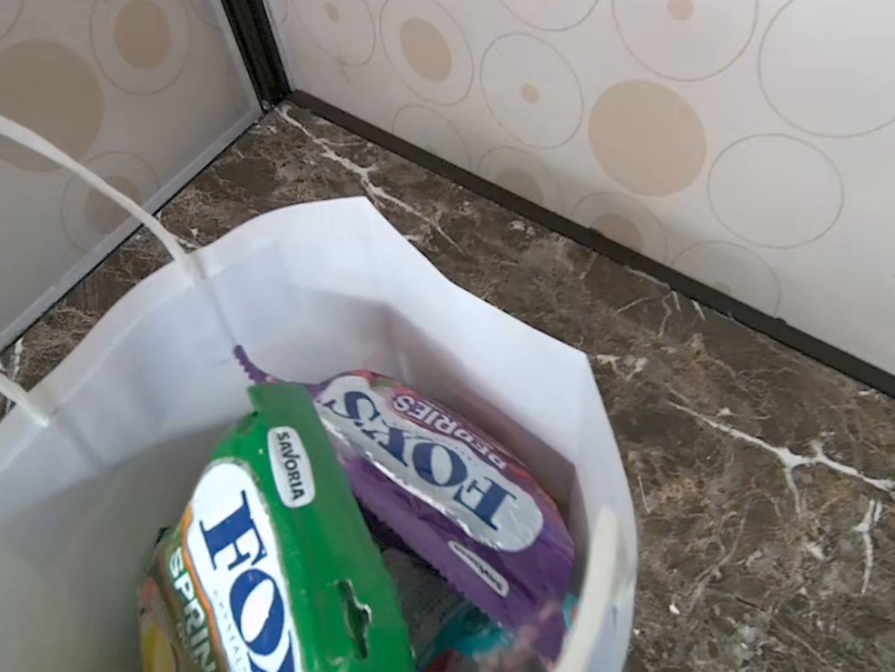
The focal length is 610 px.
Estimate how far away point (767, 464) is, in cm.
48.3
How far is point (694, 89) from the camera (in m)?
0.47
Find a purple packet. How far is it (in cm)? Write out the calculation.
Position in the image: (452, 494)
Edges: (398, 539), (483, 434)
Size in the image = √((483 - 398)² + (539 - 434)²) = 135 px
Physical size ≈ 4.7 cm
Depth = focal length × physical size / size in the image = 610 × 4.7 / 135 = 21.2 cm
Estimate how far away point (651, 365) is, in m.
0.53
